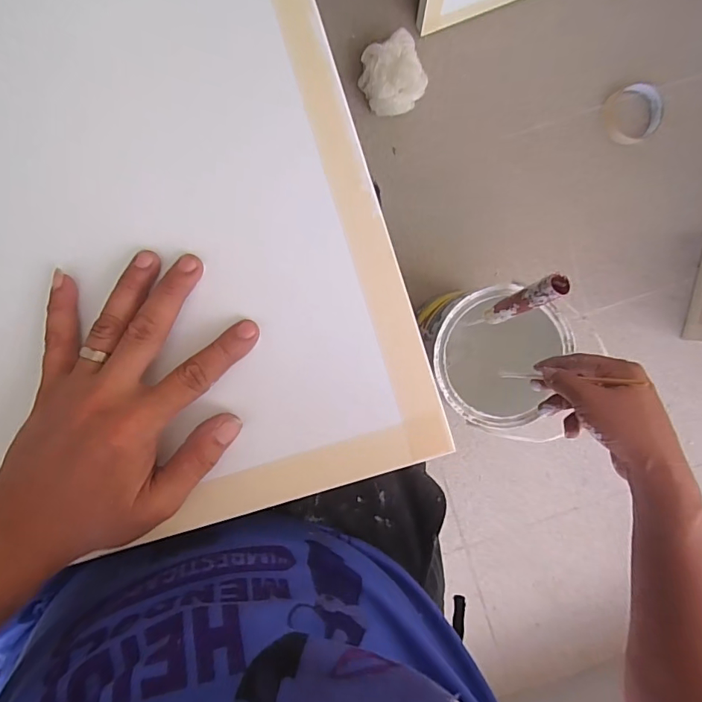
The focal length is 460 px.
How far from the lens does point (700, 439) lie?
0.786m

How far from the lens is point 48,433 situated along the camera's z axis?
256 mm

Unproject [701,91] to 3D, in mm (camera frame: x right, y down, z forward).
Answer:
(556, -412, 735)

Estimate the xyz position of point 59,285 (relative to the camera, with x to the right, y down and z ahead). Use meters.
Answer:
(-0.180, -0.041, 0.287)

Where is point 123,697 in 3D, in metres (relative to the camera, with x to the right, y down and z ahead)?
(-0.101, 0.153, 0.205)

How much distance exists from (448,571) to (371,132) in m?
0.707

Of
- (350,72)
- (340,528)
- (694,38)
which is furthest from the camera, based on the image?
(694,38)

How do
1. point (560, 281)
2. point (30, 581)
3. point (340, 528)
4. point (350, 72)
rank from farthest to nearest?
point (350, 72)
point (560, 281)
point (340, 528)
point (30, 581)

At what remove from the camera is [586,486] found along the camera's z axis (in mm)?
748

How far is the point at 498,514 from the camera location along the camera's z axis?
30.34 inches

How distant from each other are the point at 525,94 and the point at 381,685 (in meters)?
0.760

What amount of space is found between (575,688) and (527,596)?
169mm

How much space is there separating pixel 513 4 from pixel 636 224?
382 millimetres

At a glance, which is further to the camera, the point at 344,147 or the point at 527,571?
the point at 527,571

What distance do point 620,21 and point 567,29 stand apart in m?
0.096

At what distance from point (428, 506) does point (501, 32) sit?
69.8 centimetres

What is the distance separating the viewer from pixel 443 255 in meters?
0.731

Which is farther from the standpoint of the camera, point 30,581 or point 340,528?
point 340,528

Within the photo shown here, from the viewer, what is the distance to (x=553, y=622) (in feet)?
2.567

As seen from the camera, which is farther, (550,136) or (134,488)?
(550,136)

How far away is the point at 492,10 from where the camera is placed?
0.680 meters

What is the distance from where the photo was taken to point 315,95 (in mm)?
277

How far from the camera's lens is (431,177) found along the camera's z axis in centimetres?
70.7
